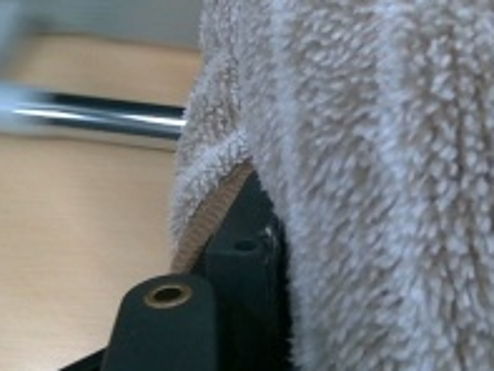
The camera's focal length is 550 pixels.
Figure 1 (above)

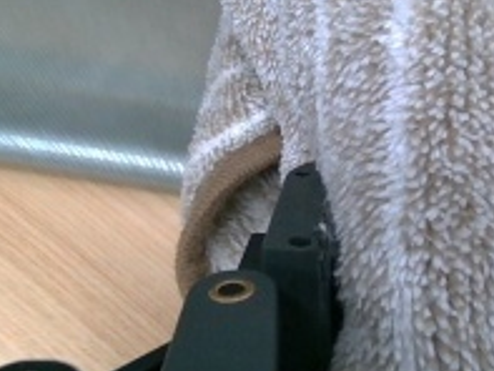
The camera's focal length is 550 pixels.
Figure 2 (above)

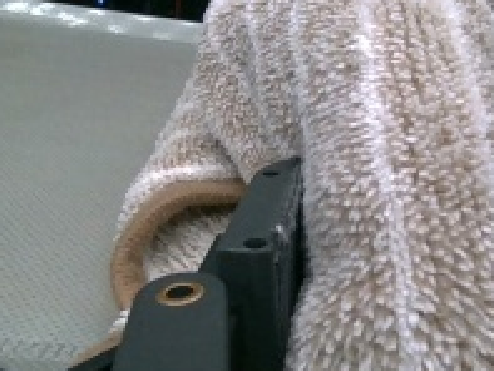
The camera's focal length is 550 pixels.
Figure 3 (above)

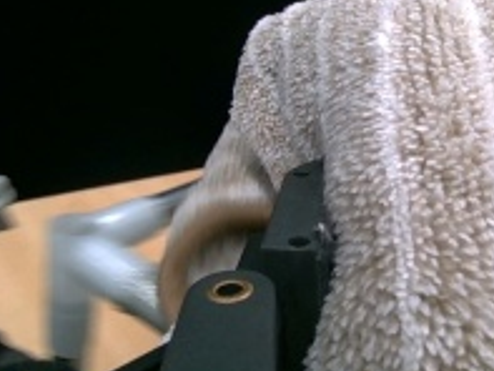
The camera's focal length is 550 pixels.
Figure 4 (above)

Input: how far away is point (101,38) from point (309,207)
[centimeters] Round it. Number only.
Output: 120
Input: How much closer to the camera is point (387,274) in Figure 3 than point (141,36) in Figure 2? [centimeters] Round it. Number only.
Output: 12
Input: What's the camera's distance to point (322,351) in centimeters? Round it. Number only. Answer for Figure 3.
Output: 8
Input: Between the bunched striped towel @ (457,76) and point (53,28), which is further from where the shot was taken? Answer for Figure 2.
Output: point (53,28)
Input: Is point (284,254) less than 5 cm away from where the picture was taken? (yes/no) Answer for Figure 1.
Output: No
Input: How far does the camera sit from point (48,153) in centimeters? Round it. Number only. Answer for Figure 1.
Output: 13
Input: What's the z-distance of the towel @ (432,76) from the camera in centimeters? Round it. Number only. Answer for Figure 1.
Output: 6
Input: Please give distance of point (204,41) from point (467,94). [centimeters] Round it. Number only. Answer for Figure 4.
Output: 131
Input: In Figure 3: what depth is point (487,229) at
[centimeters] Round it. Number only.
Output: 8
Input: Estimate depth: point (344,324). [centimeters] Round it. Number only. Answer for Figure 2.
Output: 8
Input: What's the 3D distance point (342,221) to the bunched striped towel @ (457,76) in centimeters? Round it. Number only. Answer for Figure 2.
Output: 3
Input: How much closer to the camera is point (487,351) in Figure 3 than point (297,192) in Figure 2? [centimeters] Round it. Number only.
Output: 2
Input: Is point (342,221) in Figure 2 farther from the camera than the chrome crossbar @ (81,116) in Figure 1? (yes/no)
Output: No
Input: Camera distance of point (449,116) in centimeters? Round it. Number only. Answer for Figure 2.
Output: 7
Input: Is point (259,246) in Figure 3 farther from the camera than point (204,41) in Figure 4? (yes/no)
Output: No
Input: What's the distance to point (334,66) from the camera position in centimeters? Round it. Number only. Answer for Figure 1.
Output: 7
